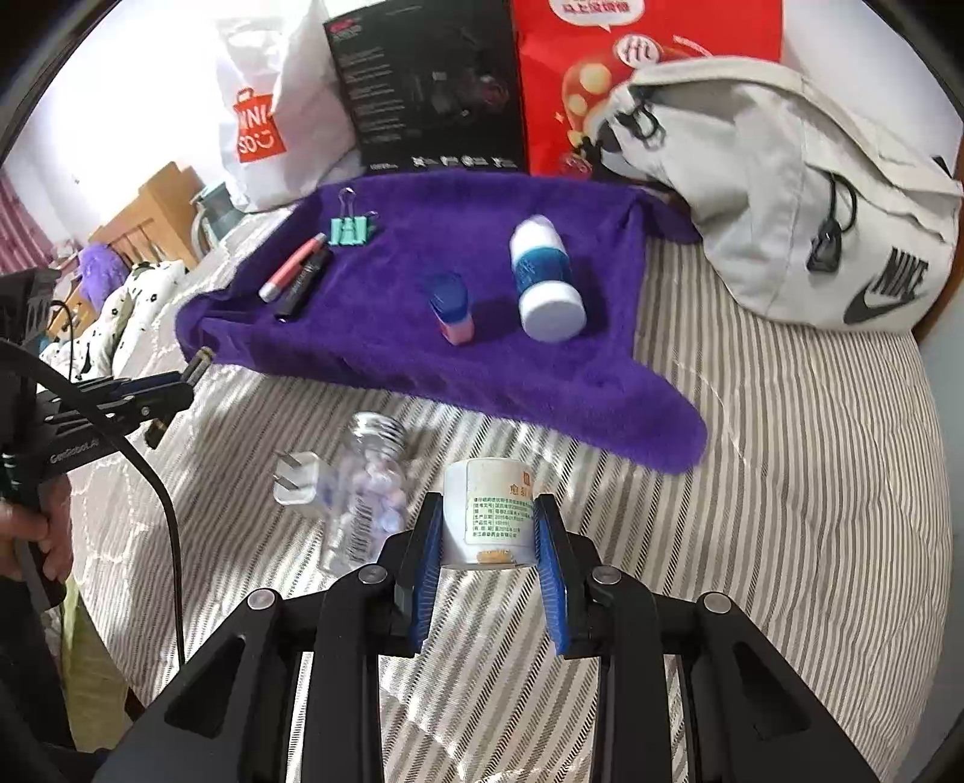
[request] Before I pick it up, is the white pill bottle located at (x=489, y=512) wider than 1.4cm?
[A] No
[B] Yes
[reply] [B] Yes
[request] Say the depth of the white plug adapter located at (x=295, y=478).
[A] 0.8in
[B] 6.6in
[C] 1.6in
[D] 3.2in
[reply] [B] 6.6in
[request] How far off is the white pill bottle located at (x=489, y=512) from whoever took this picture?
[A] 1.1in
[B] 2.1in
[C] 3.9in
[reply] [C] 3.9in
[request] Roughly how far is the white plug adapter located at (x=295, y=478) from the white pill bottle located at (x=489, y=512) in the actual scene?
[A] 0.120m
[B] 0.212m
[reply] [A] 0.120m
